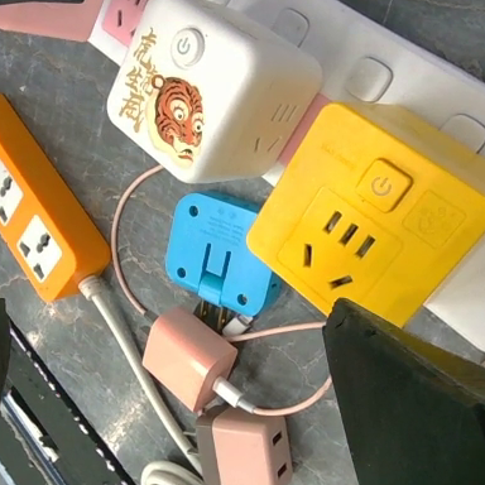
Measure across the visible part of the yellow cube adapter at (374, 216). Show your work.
True size ≈ 5.7 cm
Edge pixels: (289, 165), (455, 265)
Apparent size = √((455 - 289)² + (265 - 165)²) = 194 px
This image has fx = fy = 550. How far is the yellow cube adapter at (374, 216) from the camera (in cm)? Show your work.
Distance = focal length · true size / apparent size = 550 · 5.7 / 194 = 16.2 cm
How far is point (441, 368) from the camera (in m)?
0.095
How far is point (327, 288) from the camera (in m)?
0.177
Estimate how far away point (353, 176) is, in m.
0.165
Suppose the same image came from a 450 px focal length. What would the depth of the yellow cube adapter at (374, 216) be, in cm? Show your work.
Distance = focal length · true size / apparent size = 450 · 5.7 / 194 = 13.2 cm
